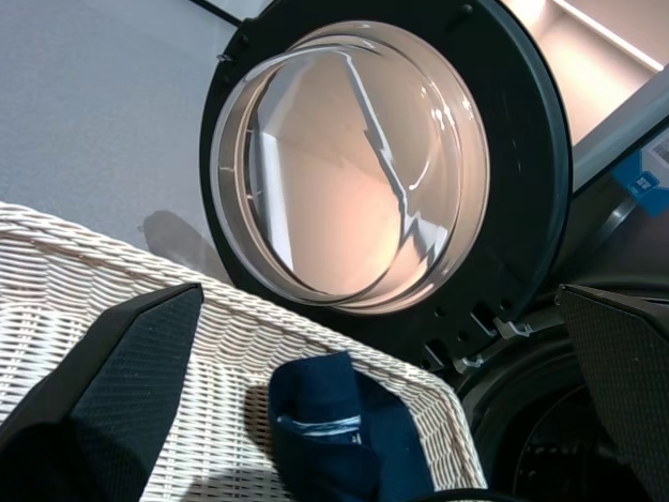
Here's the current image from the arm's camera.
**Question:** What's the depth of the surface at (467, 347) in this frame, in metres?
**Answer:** 0.400 m

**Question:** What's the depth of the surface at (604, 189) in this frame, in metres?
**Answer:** 0.362 m

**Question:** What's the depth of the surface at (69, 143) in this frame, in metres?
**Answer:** 0.746 m

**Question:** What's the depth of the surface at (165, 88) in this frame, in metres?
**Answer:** 1.037 m

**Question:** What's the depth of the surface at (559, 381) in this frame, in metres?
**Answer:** 0.371 m

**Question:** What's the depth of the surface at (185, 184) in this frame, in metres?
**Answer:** 0.869 m

